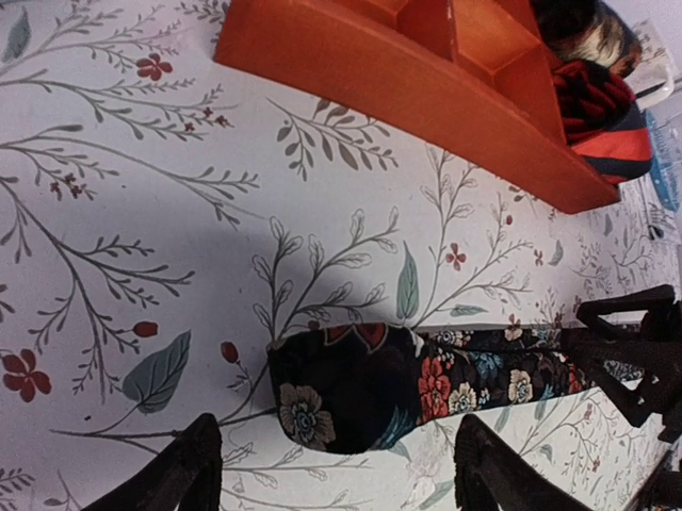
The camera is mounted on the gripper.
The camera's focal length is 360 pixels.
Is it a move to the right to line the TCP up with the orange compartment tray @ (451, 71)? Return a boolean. True
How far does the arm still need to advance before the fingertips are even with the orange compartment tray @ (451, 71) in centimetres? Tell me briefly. Roughly 8.5 centimeters ahead of the tips.
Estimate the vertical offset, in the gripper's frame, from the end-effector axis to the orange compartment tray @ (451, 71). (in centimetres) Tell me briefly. Around 9.6 centimeters up, I think.
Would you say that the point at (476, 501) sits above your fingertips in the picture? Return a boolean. False.
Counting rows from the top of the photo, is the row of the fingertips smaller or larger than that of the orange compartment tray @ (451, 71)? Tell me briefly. The row number is larger for the fingertips.
